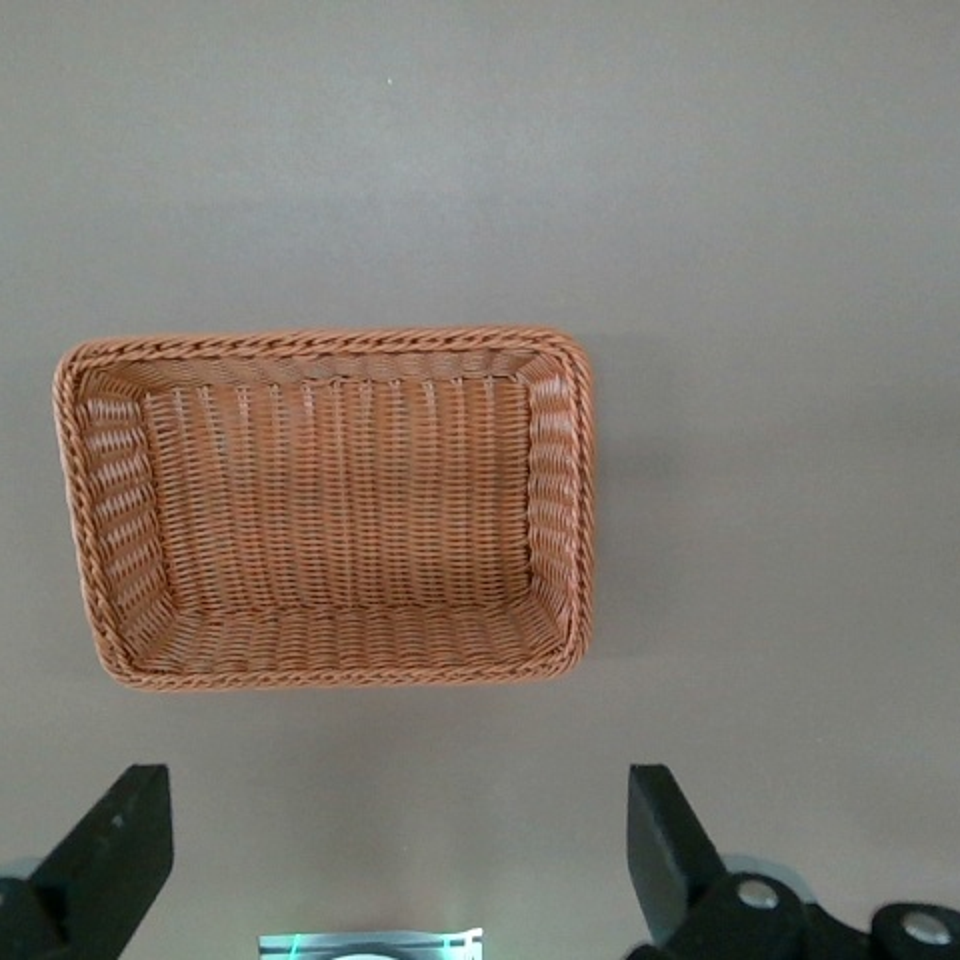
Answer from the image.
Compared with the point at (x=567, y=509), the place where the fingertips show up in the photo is lower.
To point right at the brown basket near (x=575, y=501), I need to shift 4 in to the right and 1 in up.
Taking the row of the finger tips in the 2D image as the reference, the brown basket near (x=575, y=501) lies above it.
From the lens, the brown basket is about 20 in away.
